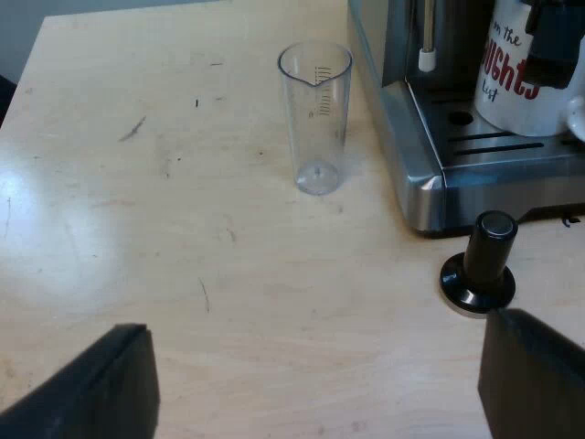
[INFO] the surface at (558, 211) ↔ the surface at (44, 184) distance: 17 inches
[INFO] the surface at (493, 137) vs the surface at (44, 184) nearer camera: The surface at (493, 137)
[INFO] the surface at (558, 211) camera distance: 17 inches
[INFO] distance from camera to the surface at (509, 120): 16 inches
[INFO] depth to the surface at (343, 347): 14 inches
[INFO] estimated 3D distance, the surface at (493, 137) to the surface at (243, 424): 10 inches
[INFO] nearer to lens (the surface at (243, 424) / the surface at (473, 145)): The surface at (243, 424)
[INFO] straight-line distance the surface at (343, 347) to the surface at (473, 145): 7 inches
